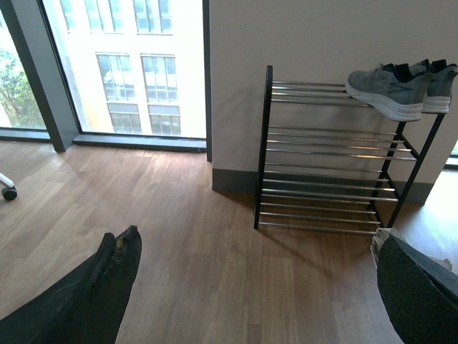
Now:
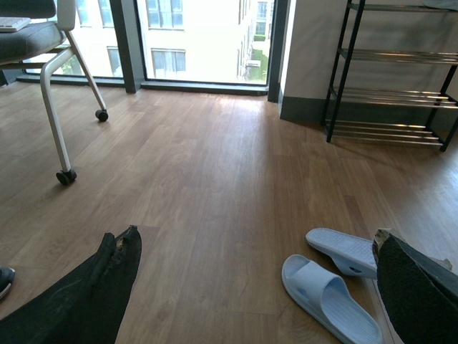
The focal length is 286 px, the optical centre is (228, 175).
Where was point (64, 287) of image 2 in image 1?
on the gripper
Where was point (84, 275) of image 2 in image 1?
on the gripper
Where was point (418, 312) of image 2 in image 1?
on the gripper
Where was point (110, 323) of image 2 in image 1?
on the gripper
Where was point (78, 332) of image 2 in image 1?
on the gripper
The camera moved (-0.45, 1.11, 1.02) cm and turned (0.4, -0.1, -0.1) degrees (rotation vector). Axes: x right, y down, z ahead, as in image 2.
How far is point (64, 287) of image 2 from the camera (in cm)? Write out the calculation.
Same point in image 1: it moves with the camera, so can't triangulate
Depth ≈ 6.8 cm
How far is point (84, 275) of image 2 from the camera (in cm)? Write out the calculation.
Same point in image 1: it moves with the camera, so can't triangulate
Depth ≈ 7.2 cm
